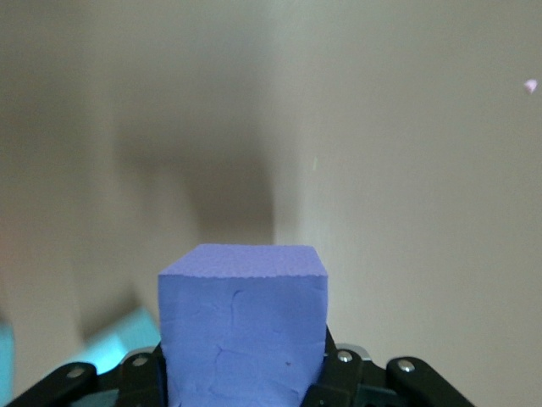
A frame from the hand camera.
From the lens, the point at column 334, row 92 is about 27.9 centimeters away.
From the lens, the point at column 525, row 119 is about 28.8 centimeters away.
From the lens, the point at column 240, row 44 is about 27.3 centimeters away.
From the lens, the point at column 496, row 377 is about 29.6 centimeters away.
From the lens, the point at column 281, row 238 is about 28.2 centimeters away.
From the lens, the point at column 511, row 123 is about 28.7 centimeters away.
